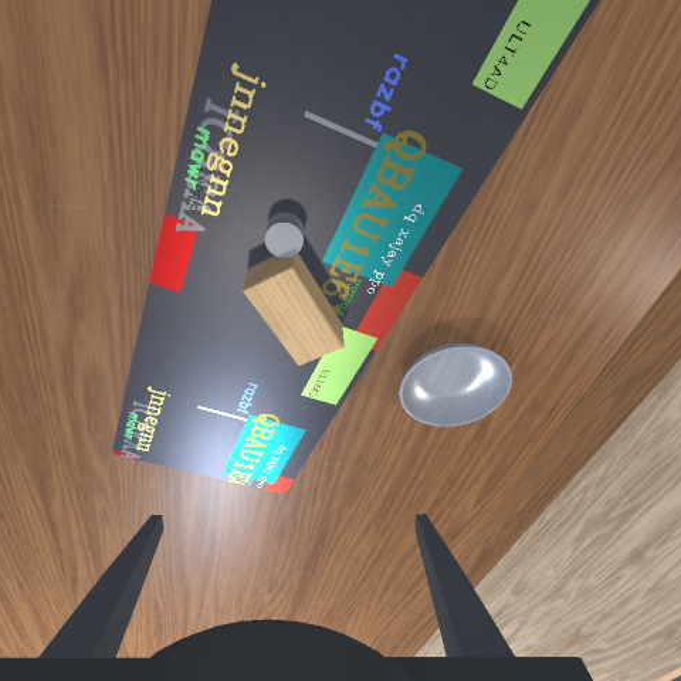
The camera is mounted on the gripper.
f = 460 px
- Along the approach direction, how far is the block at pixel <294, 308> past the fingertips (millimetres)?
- About 258 millimetres, forward only.
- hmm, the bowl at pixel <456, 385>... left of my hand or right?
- Right!
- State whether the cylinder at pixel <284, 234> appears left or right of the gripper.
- Left, judging by the image.
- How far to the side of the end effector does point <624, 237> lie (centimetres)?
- 27.8 centimetres right.
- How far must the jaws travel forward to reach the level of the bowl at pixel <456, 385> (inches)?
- Approximately 13.0 inches.
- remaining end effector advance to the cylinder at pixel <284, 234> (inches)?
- About 10.1 inches along the axis.
